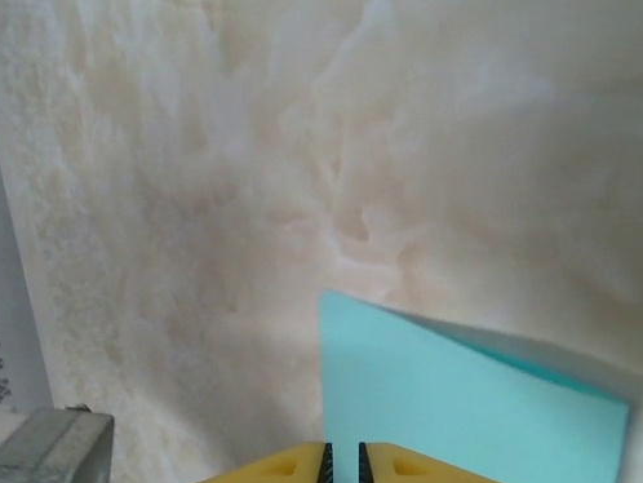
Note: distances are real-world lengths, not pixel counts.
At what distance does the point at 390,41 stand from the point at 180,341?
0.626ft

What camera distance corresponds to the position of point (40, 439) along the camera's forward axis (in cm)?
14.1

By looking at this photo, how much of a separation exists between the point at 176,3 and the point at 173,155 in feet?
0.201

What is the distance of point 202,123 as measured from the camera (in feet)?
0.680

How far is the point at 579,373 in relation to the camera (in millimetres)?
101

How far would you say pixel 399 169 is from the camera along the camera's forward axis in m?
0.131

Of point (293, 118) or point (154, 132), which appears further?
point (154, 132)

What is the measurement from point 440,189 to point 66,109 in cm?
30.9

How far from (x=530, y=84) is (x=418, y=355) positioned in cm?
7.2

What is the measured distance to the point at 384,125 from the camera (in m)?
0.132

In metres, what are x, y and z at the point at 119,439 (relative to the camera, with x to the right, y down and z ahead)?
(-0.158, 0.155, 0.392)

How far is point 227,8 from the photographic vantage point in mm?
180

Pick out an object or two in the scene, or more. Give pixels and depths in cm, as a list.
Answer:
- paper (473, 411): 12.3 cm

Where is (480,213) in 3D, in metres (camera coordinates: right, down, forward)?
(0.036, -0.006, 0.114)

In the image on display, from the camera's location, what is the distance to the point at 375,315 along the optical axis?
0.479 ft

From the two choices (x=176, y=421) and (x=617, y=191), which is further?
(x=176, y=421)

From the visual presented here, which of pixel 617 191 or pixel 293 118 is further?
pixel 293 118

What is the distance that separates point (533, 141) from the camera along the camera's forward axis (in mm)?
102
